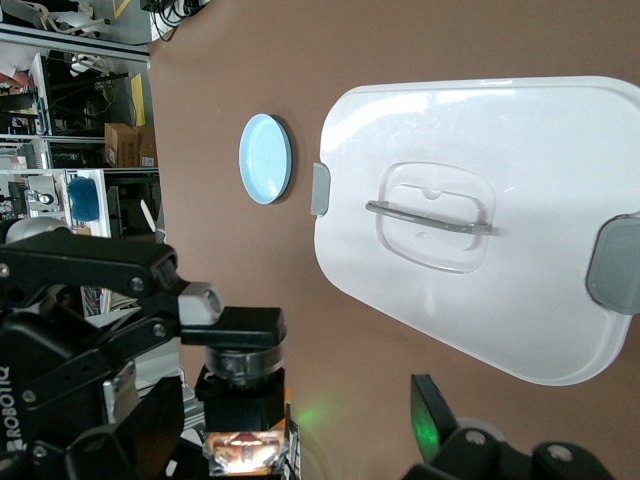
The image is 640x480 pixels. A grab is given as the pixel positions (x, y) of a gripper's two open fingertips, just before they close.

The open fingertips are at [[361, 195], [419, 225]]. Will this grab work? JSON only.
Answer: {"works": true}

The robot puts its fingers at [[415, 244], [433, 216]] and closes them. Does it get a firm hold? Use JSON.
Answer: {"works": false, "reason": "slips"}

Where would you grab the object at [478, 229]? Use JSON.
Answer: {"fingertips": [[377, 178], [398, 242]]}

